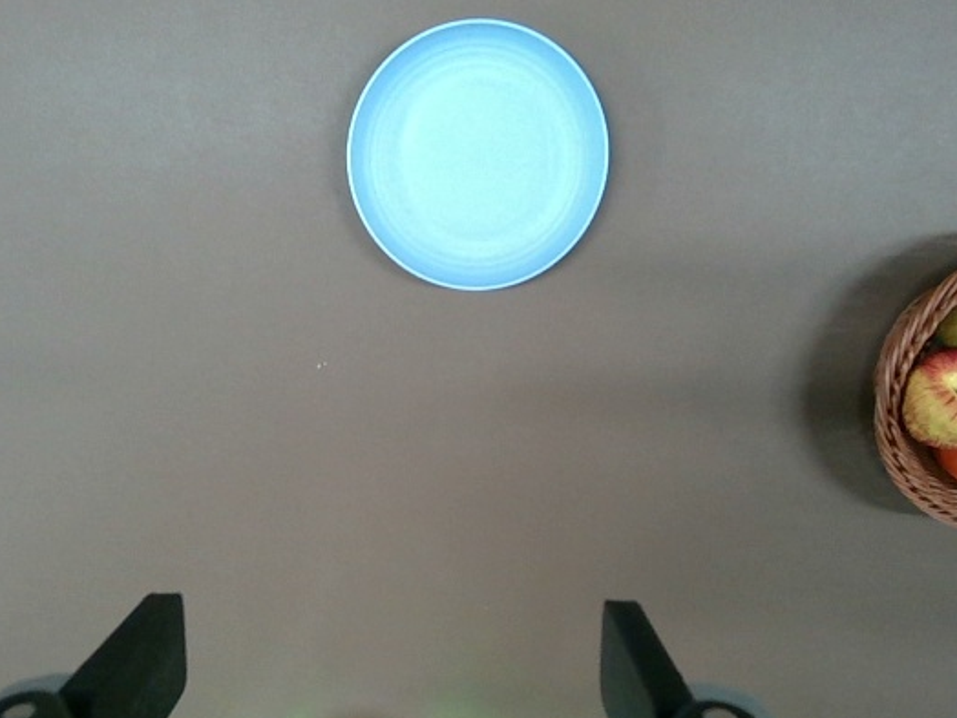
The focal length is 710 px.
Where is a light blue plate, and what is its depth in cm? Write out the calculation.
Position in the image: (479, 126)
Opposite edges: (477, 21), (477, 289)
Size in the image = 289 - 21 = 268 px
Actual size: about 20.0 cm
Distance = focal length * actual size / size in the image = 710 * 20.0 / 268 = 53.0 cm
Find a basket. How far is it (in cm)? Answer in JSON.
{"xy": [910, 461], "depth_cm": 55.7}
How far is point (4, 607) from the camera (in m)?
0.692
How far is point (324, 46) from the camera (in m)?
0.543
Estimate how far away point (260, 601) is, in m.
0.681
